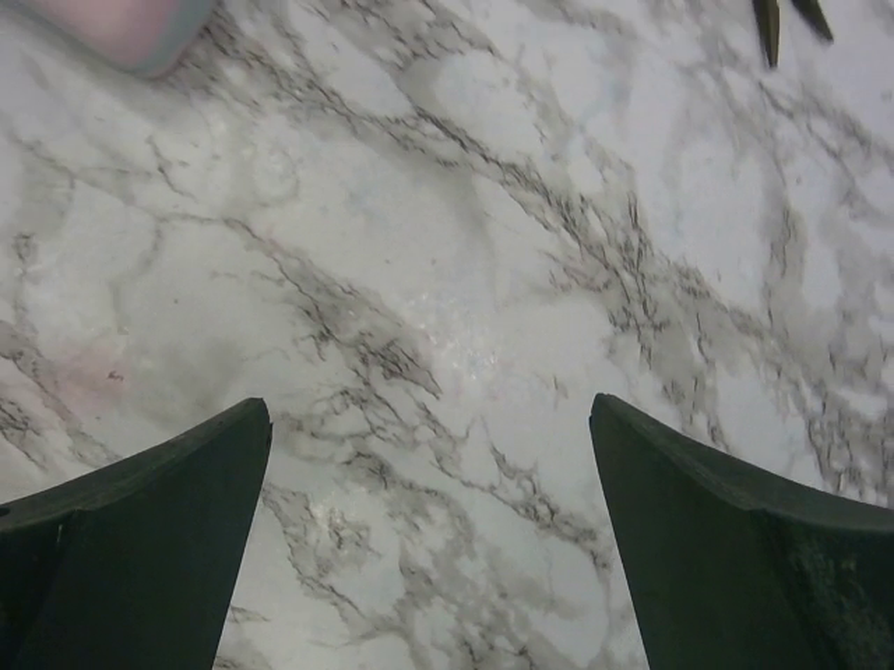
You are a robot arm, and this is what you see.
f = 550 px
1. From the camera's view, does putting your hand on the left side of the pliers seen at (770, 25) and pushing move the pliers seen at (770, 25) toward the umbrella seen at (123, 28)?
no
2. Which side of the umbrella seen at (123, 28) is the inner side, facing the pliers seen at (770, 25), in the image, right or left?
right
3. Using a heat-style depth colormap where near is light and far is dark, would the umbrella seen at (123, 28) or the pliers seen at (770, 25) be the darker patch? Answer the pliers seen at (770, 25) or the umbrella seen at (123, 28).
the pliers
